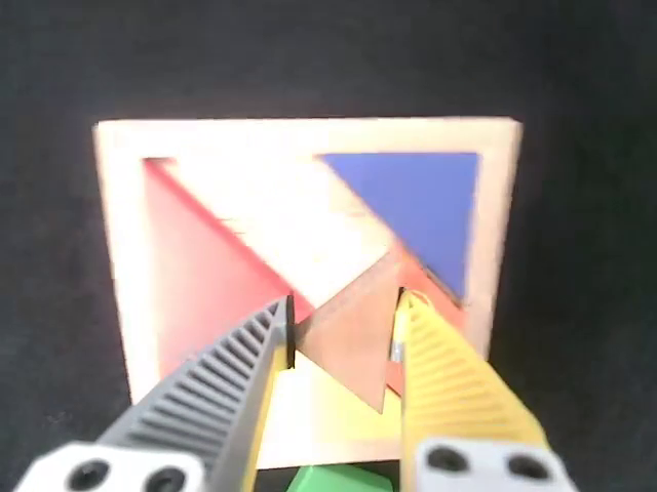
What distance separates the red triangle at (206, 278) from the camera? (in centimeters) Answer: 14.6 cm
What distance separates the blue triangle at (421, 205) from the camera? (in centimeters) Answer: 14.6 cm
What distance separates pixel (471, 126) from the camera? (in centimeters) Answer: 13.9 cm
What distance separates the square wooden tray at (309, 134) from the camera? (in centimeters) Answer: 13.7 cm
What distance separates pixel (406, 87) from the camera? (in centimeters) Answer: 13.9 cm
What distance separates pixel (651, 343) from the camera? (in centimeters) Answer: 17.1 cm
